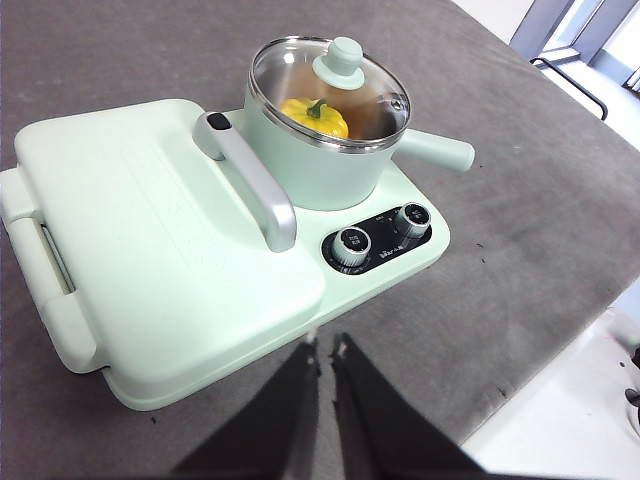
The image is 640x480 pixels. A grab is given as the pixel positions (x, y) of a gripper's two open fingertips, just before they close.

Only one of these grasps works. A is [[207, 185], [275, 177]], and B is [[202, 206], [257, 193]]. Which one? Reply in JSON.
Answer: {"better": "A", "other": "finger_hits_object"}

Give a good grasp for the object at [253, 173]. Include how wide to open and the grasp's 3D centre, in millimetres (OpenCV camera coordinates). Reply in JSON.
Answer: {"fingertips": [[224, 212], [293, 197]], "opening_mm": 62, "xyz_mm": [-56, -30, 376]}

